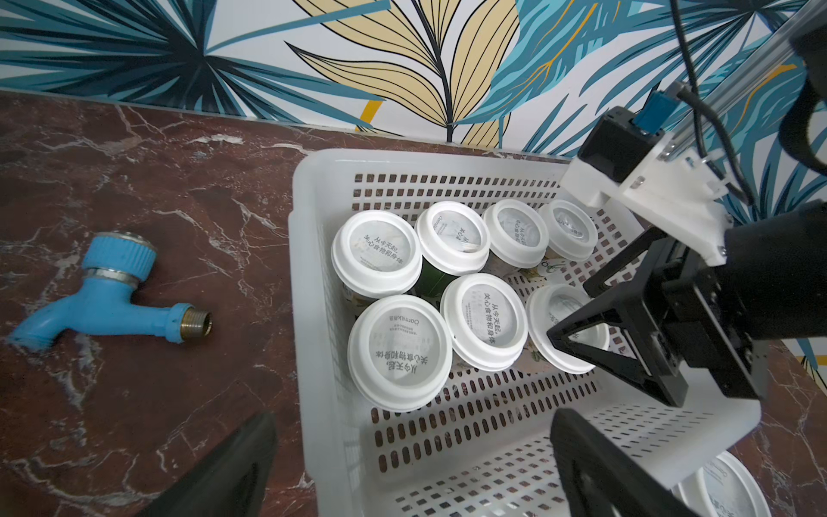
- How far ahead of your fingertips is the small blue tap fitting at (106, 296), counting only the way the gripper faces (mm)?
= 111
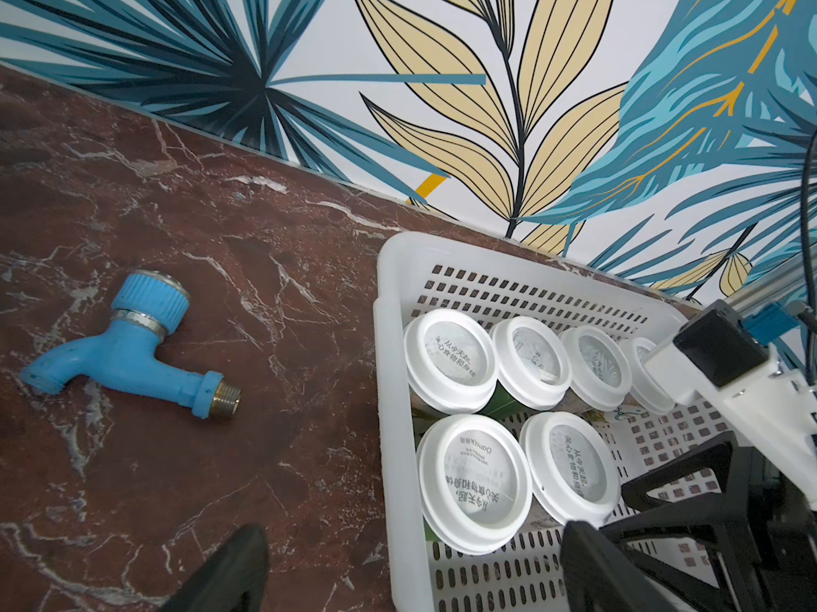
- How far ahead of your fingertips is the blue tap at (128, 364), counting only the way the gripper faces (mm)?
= 125
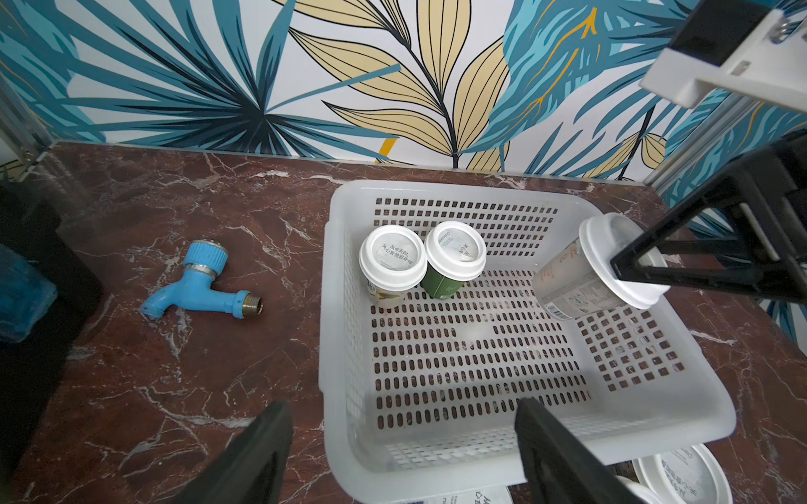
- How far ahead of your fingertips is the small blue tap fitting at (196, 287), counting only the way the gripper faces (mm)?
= 182
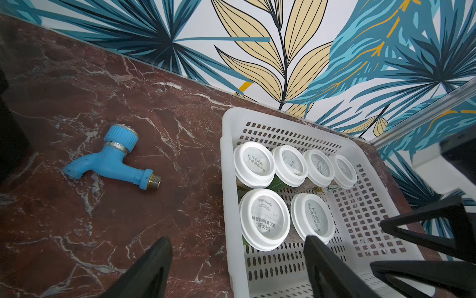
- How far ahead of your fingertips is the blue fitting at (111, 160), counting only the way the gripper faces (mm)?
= 129
